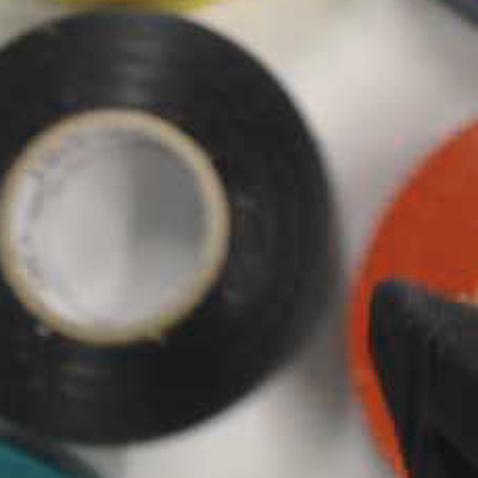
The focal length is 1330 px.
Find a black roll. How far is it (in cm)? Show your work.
Pixel: (74, 389)
Edge pixels: (36, 28), (200, 418)
Apparent size = sqrt((200 - 36)**2 + (418 - 28)**2) = 423 px
Real size ~ 6.7 cm
Depth = focal length * real size / apparent size = 1330 * 6.7 / 423 = 21.1 cm
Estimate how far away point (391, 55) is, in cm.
21.9
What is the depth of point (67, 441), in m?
0.208
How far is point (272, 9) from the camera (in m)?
0.223
